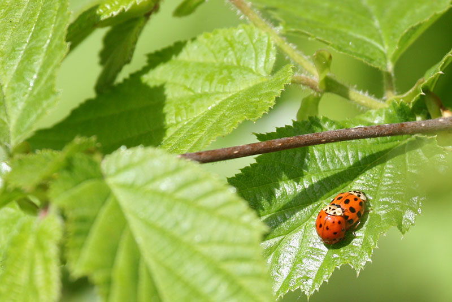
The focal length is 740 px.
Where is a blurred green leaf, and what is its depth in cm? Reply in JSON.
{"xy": [181, 95], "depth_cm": 12.9}
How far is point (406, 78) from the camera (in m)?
0.17
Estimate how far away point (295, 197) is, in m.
0.11
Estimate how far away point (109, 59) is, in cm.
13.8
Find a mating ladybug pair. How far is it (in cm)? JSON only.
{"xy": [340, 216], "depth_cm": 10.9}
